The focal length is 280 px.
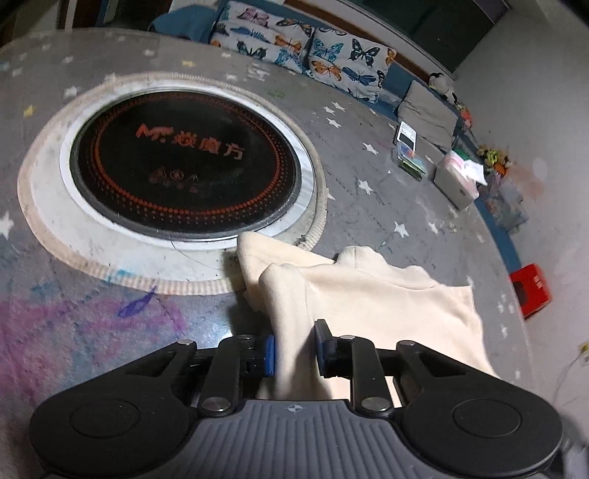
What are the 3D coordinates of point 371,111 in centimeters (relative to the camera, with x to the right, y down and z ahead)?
(16.4, -32.0, 51.8)

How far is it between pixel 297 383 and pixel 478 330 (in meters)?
0.232

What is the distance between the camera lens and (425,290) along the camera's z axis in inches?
9.25

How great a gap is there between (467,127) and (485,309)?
8.499 feet

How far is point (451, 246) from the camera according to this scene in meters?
0.350

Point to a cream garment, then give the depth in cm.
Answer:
(368, 306), 20.0 cm

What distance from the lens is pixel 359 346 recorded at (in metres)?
0.098

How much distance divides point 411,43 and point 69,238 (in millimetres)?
3008

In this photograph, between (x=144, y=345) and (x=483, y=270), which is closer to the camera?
(x=144, y=345)

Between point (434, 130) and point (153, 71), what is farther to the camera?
point (434, 130)

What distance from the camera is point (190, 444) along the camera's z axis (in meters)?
0.043

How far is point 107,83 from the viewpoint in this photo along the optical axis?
221 millimetres

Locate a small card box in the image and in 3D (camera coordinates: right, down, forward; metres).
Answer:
(410, 159), at (0.192, -0.166, 0.411)

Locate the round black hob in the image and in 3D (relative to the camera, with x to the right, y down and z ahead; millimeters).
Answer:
(184, 166), at (-97, -79, 213)

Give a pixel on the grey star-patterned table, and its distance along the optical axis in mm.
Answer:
(368, 206), 294 mm

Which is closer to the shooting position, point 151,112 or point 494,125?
point 151,112

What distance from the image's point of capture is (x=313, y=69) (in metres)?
1.464

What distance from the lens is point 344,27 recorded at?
159.3cm

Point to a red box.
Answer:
[530, 291]

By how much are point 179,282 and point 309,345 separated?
8.7 cm

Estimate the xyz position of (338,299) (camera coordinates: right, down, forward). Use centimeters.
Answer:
(3.0, 2.9, 19.1)

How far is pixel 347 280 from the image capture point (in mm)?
196

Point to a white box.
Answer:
(457, 181)
